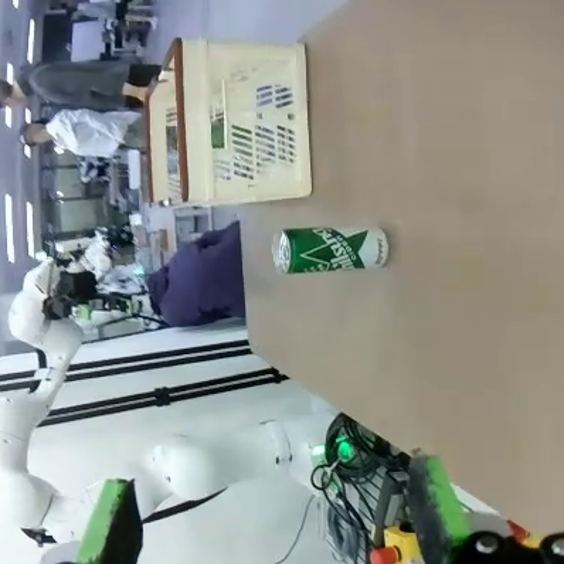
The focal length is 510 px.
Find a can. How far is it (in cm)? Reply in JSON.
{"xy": [329, 250], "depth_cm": 56.7}
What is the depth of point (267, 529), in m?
1.757
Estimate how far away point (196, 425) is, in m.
1.678
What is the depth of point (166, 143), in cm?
98.3
